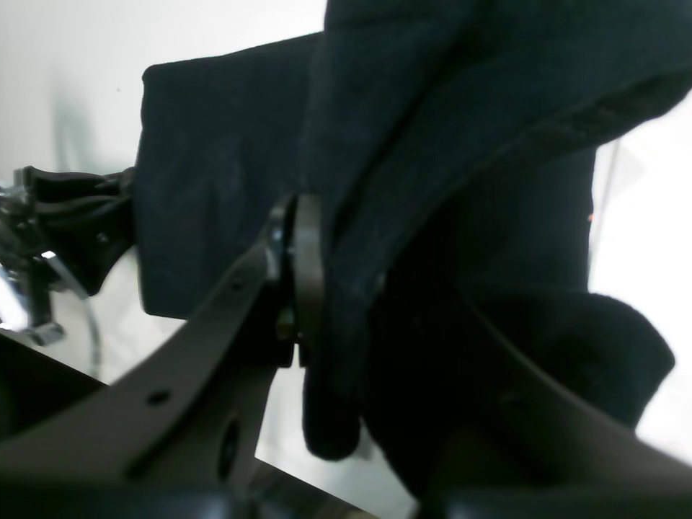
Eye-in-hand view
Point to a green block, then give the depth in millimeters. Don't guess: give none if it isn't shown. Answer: none
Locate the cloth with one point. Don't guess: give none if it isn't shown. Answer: <213, 179>
